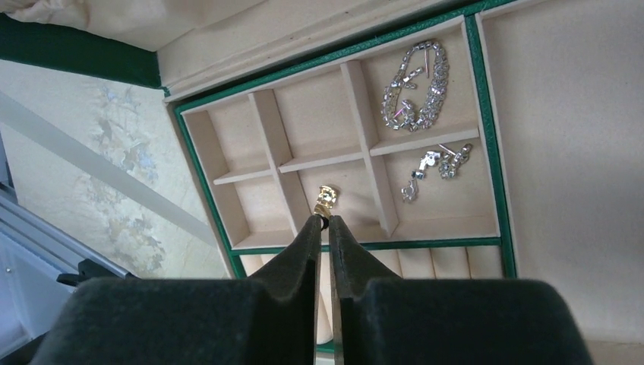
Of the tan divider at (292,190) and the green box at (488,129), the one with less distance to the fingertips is the tan divider.
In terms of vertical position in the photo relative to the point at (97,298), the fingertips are further up.
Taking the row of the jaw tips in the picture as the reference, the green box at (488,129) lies above it.
